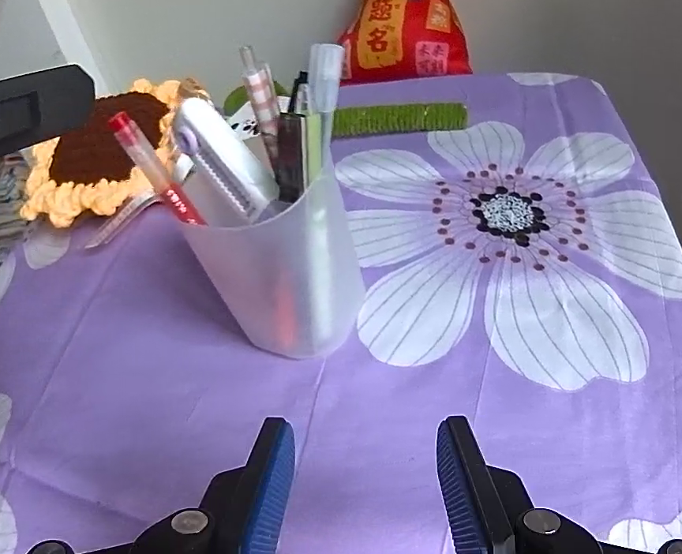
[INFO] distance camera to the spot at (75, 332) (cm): 31
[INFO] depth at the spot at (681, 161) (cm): 64
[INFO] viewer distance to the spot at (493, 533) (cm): 7
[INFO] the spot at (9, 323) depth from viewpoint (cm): 35
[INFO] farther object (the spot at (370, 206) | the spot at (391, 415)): spot at (370, 206)
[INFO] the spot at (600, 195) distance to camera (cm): 29
